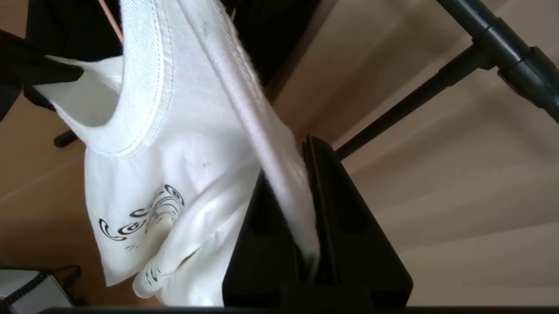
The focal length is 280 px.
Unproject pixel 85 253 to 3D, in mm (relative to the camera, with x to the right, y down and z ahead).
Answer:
(-675, 341, 983)

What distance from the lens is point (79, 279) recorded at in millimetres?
924

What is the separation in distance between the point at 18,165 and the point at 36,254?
33.1 centimetres

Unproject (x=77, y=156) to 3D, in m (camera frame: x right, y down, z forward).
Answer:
(-0.783, -0.001, 1.099)

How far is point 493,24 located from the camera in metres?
0.24

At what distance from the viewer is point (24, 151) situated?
103.2cm

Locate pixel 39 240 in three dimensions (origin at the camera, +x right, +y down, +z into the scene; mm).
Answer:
(-804, 284, 945)

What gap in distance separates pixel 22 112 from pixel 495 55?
1.45 m

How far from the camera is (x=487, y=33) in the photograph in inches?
9.59

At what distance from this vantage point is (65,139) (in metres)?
1.09

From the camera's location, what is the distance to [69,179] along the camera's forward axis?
3.460 feet

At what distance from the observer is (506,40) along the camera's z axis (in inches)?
9.47

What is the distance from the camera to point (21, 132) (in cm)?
105.1

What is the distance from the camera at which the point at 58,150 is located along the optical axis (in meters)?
1.08
